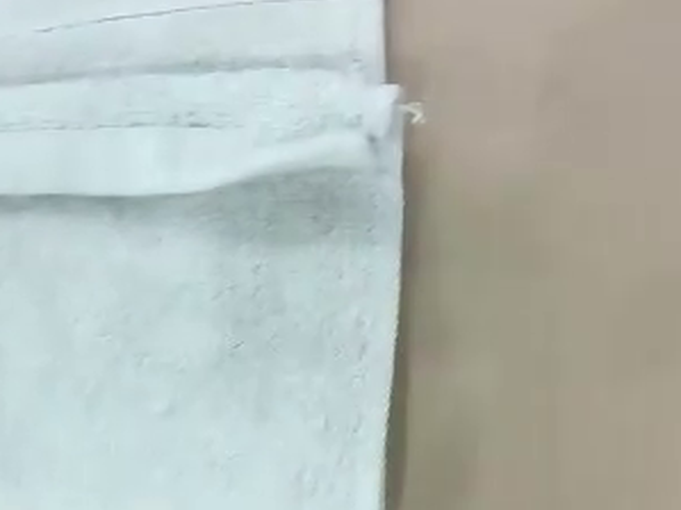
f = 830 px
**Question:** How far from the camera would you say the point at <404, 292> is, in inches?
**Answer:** 8.8

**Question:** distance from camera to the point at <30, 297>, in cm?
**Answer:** 24.0

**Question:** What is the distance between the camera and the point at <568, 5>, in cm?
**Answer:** 21.4

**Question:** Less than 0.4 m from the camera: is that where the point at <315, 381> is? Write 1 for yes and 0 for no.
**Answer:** 1

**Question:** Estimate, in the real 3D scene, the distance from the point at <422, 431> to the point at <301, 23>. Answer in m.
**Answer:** 0.116

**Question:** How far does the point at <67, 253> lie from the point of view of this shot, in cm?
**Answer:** 23.8

